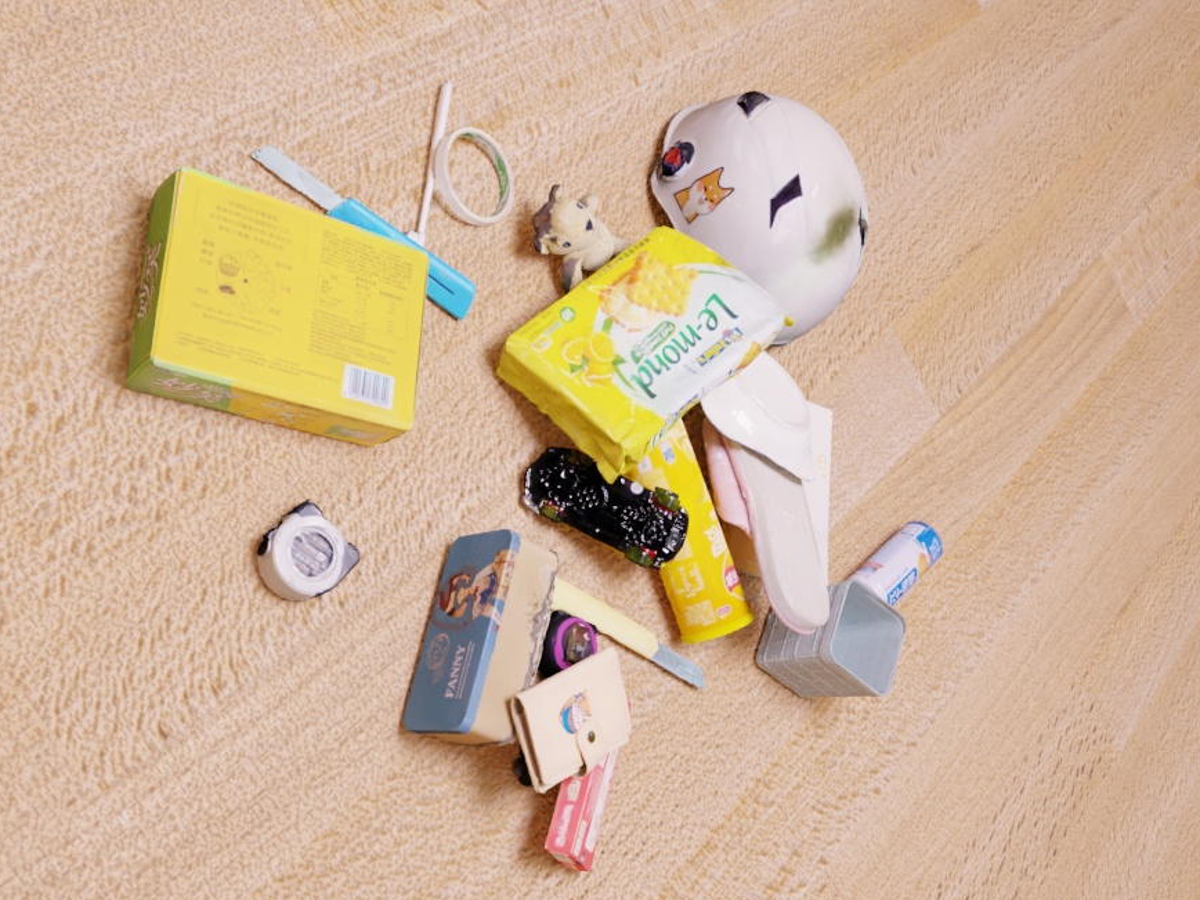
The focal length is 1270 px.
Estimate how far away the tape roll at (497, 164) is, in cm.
113.4
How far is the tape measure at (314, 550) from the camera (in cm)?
96.6
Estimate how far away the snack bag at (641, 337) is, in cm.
113.6
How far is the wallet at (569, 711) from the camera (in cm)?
100.9
